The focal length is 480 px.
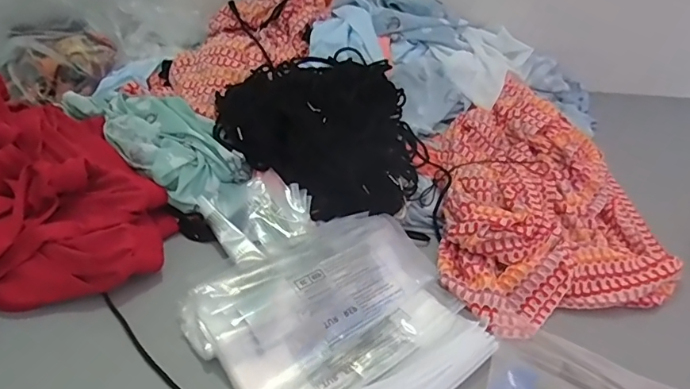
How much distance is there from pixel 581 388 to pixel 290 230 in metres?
0.418

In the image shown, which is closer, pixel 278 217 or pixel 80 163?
pixel 80 163

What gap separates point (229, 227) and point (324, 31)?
44.2cm

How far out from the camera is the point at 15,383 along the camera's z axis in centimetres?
51.2

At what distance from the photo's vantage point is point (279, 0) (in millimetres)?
959

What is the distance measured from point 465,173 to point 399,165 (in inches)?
4.20

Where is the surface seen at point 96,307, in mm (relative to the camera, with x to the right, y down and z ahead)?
(-300, 136, 580)

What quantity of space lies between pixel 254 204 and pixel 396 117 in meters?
0.284

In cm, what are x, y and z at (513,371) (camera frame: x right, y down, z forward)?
(19.8, 20.8, 56.6)

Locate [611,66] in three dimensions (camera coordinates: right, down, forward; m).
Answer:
(0.774, -0.373, 1.401)

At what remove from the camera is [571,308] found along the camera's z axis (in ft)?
2.146

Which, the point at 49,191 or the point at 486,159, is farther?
the point at 486,159

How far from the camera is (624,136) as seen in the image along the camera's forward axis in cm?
143.1

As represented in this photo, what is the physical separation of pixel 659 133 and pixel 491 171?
35.45 inches

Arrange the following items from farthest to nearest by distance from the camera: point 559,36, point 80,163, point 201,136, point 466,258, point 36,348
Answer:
point 559,36 → point 201,136 → point 466,258 → point 80,163 → point 36,348

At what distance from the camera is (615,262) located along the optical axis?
26.71 inches

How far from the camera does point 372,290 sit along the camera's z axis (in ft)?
1.951

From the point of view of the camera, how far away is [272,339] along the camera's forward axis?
1.795 ft

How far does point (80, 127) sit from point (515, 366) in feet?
2.298

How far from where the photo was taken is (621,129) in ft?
4.616

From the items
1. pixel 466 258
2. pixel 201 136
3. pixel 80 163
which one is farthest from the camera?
pixel 201 136

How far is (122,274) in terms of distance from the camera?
1.921 feet

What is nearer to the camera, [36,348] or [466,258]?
[36,348]
